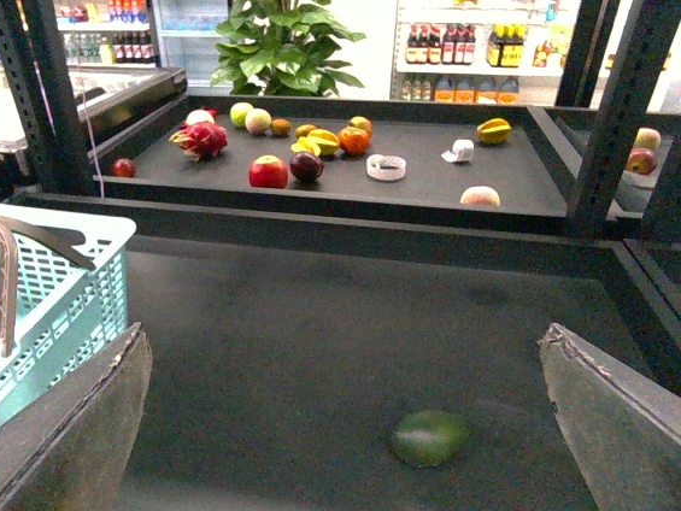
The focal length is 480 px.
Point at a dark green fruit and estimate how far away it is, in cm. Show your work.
Position in the image: (428, 438)
Endpoints: (391, 438), (465, 438)
Size in the image = 465 - 391 = 74 px
Real size: about 8.2 cm
Depth = focal length * real size / size in the image = 480 * 8.2 / 74 = 53.2 cm
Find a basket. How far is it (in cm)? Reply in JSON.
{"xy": [76, 318], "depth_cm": 54.4}
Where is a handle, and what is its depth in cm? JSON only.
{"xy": [1, 227], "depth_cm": 42.7}
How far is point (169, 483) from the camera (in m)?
0.526
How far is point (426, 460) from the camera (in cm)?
51.5
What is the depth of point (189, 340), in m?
0.716
